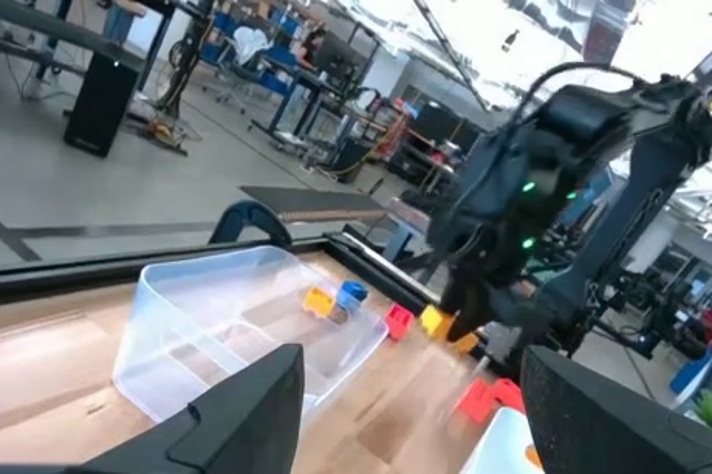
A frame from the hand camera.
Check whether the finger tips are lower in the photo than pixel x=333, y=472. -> no
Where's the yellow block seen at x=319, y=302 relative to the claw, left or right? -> left
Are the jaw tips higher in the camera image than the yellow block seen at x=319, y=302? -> no
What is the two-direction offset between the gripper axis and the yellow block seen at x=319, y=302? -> 6.8cm to the left, then 13.1cm down
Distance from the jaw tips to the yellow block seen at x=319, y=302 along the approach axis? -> 36.2cm
